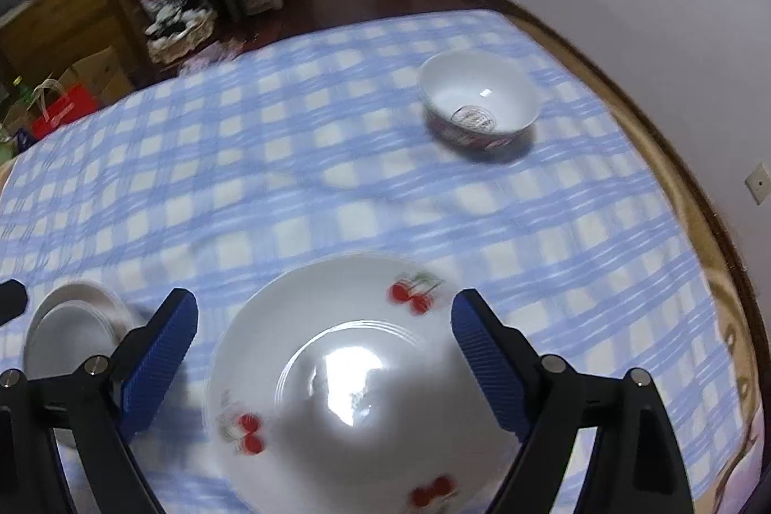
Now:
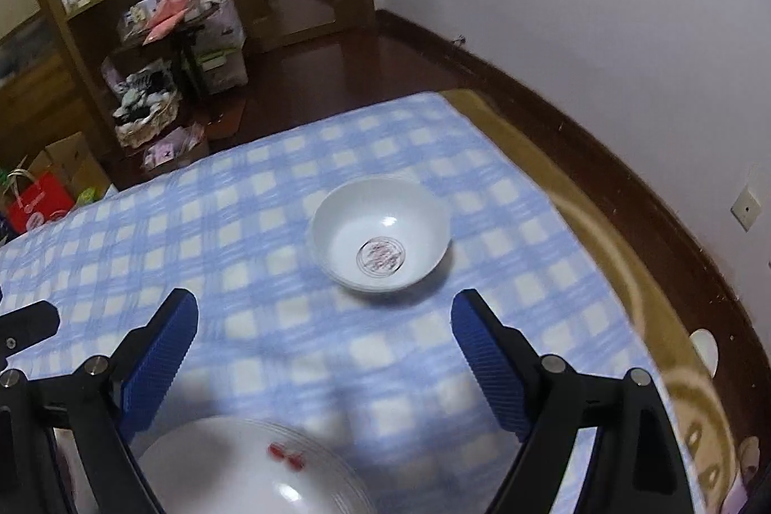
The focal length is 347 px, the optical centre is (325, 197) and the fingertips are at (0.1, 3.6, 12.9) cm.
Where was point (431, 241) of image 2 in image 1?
[521, 109]
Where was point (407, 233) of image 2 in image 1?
[496, 106]
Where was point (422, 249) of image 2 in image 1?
[511, 117]
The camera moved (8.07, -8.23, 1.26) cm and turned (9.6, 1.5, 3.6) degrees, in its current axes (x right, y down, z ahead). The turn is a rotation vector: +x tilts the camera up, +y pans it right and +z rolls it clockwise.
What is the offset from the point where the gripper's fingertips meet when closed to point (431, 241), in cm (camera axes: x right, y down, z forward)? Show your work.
Match in image 1: (521, 109)
Lens distortion: too large to triangulate
Estimated depth ≈ 27.6 cm
Right of the camera ≈ 8.8 cm
Down from the camera ≈ 3.6 cm
From the fingertips = (right, down, depth) - fingertips = (8.8, 3.6, 27.6) - (0.1, 3.6, 12.9) = (8.7, 0.0, 14.7) cm
Would the fingertips close on that exact spot? no
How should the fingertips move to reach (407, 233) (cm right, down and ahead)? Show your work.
Match in image 1: (496, 106)
Lens distortion: too large to triangulate
Estimated depth ≈ 30.6 cm
Right of the camera ≈ 7.4 cm
Down from the camera ≈ 3.2 cm
From the fingertips = (right, down, depth) - fingertips = (7.4, 3.2, 30.6) - (0.1, 3.6, 12.9) = (7.3, -0.4, 17.7) cm
Would the fingertips close on that exact spot? no
